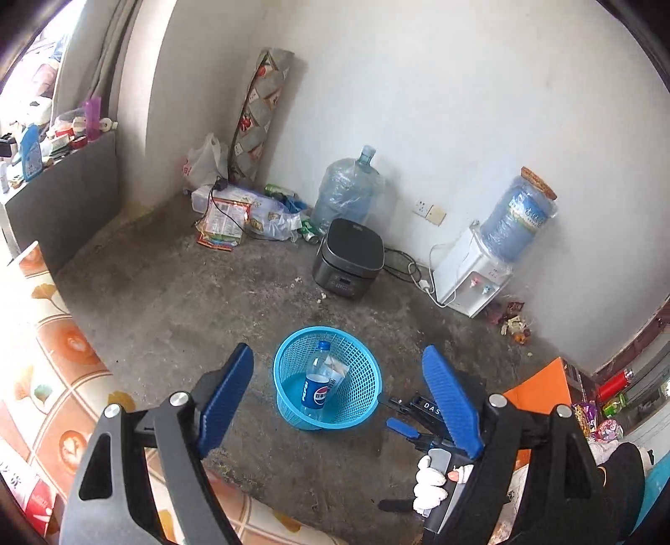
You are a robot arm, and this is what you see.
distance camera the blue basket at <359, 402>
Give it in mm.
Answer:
589 millimeters
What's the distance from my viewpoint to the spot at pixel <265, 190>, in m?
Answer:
1.272 meters
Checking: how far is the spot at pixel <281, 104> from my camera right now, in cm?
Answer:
103.8 centimeters
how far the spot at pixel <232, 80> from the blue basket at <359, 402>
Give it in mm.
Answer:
1463 millimeters
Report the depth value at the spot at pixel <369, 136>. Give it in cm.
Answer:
105.8 centimeters
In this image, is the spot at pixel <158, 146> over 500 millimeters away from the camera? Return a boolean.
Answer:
True
